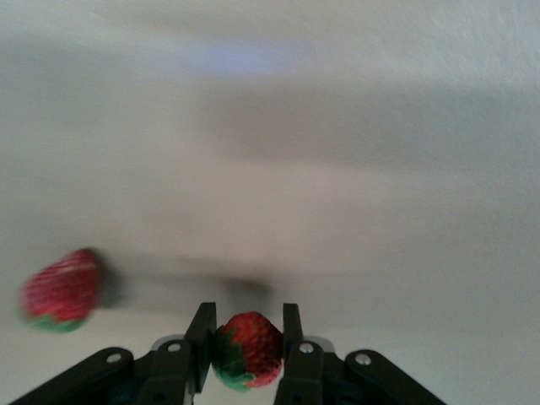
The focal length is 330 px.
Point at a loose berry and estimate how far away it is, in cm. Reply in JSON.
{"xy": [60, 289], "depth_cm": 14.3}
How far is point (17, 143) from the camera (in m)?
0.14
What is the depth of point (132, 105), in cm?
13.1
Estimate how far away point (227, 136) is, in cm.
13.6
